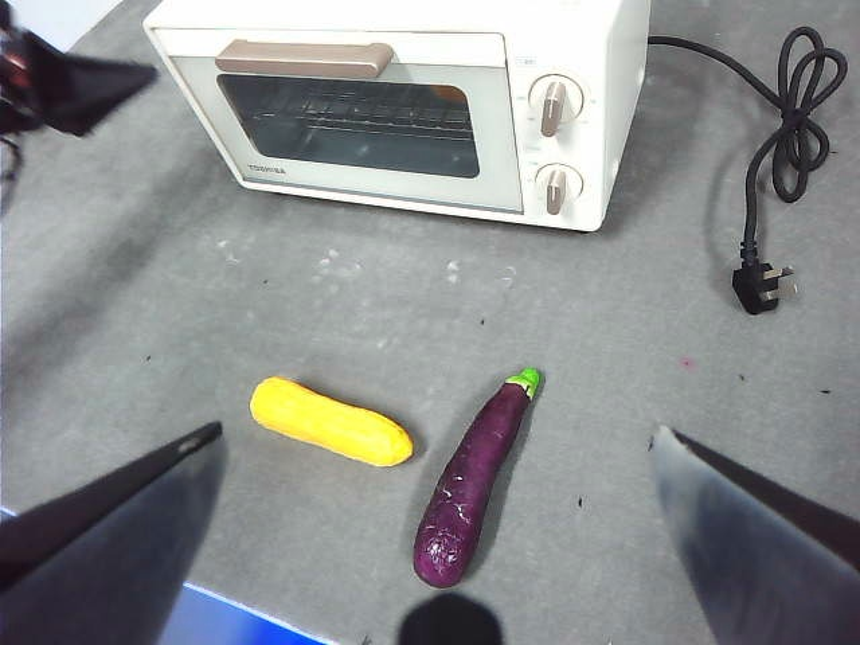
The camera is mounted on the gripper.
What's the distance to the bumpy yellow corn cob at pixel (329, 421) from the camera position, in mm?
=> 431 millimeters.
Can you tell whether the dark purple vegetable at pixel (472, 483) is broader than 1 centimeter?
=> Yes.
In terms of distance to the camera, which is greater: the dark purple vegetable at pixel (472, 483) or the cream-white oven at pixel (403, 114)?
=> The cream-white oven.
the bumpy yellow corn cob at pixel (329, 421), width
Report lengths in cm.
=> 3.5 centimeters.
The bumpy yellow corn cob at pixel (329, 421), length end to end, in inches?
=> 5.2 inches.
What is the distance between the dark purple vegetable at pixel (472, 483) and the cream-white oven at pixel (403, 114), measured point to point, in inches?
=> 10.9 inches.
